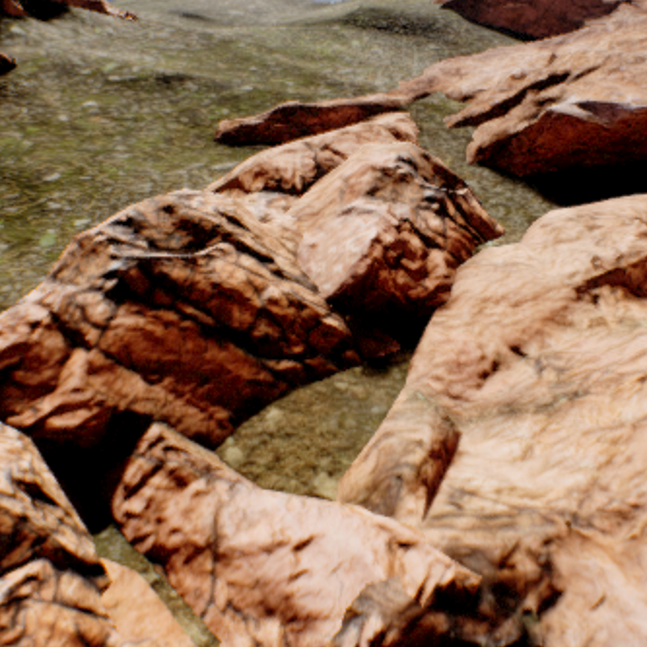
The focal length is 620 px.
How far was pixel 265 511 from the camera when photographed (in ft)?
79.5

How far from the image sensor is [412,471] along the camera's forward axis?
23.4 meters

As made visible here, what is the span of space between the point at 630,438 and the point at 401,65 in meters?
58.6

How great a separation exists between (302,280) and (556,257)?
1435cm

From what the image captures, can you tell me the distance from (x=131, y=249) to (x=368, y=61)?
50602mm

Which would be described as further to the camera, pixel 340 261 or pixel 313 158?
pixel 313 158

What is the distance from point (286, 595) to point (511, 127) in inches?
1533

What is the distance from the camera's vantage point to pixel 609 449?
22330mm

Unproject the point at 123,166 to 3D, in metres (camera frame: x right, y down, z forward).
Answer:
(-14.93, -12.22, 47.93)

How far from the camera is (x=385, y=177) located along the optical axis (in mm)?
36992

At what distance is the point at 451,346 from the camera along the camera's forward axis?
30.2 m

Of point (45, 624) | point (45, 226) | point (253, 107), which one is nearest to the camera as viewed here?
point (45, 624)

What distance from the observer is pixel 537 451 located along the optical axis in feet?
78.6

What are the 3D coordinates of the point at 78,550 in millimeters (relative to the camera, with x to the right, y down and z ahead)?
(-7616, 6960, 22639)

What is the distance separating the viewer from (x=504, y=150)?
48001mm

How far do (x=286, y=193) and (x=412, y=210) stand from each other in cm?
1155

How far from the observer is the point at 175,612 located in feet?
74.8

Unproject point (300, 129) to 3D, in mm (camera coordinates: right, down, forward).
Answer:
(-1985, -17497, 53999)

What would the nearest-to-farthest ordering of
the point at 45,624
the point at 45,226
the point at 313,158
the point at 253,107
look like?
the point at 45,624 < the point at 45,226 < the point at 313,158 < the point at 253,107

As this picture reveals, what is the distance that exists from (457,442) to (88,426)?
14.4 m

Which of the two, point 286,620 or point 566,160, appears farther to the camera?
point 566,160

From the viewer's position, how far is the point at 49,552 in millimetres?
21626

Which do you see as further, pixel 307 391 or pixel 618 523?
pixel 307 391
